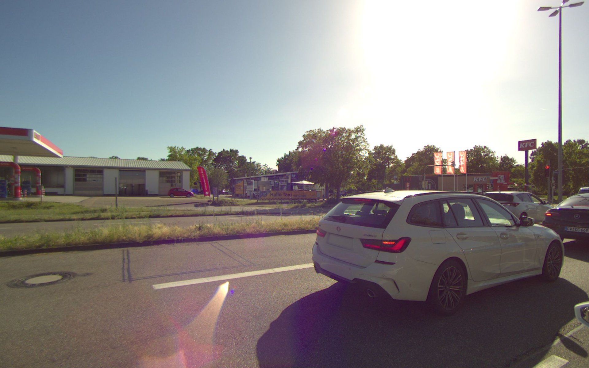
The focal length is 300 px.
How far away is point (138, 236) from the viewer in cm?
780

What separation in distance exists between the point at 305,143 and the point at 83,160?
127ft

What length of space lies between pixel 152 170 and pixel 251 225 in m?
48.8

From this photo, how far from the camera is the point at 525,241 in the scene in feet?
15.1

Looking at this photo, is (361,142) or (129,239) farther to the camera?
(361,142)

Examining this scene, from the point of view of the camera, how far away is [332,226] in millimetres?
3913

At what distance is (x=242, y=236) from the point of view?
345 inches

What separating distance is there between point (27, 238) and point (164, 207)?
55.8ft

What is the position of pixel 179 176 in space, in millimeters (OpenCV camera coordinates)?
(-21112, -1641, 54581)

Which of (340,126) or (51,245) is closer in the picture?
(51,245)

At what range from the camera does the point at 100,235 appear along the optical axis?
741cm

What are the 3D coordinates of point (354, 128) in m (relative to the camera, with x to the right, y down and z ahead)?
(6.34, -6.11, 33.40)

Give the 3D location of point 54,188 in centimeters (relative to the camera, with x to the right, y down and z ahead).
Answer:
(-3639, 35, 4529)

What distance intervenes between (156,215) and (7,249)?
12.8 m

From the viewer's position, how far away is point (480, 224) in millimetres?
4269

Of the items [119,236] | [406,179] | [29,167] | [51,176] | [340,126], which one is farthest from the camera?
[406,179]

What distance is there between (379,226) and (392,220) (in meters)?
0.17

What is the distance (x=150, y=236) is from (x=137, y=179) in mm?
49257

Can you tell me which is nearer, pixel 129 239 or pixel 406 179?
pixel 129 239

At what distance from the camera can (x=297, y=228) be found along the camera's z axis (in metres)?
9.91

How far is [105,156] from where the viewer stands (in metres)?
55.8

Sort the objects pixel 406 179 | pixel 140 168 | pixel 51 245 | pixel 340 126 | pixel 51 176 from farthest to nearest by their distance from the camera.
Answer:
pixel 406 179 → pixel 140 168 → pixel 51 176 → pixel 340 126 → pixel 51 245

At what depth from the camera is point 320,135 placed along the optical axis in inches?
1279
